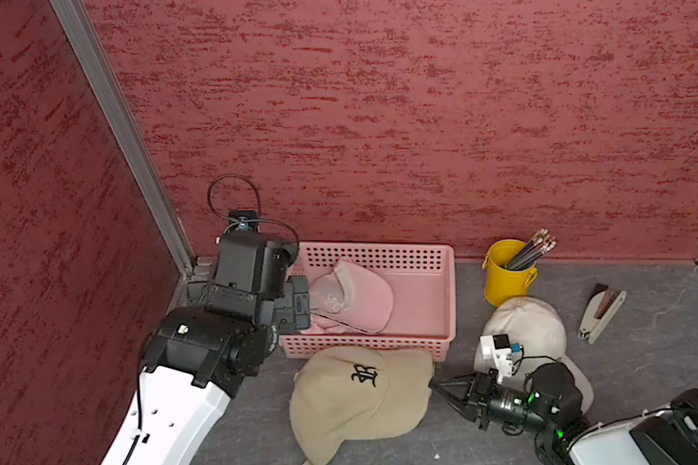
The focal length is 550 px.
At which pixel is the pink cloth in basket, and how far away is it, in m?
(349, 299), 1.135 m
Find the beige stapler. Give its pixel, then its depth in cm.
(601, 306), 112.7 cm
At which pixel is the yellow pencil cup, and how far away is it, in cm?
(504, 284), 110.1 cm
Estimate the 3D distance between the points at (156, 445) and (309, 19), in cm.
71.4
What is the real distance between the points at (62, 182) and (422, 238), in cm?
66.9
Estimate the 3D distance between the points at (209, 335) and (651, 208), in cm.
99.4
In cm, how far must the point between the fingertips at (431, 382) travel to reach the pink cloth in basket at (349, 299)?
34.7
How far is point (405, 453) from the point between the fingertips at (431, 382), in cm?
15.9
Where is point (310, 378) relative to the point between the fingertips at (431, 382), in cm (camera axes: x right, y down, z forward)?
-19.4, -0.4, 1.7
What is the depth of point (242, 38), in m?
0.882
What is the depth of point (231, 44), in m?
0.891
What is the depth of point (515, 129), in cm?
100.8
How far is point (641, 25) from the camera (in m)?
0.869
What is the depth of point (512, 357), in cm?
86.8
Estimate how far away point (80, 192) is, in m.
0.892
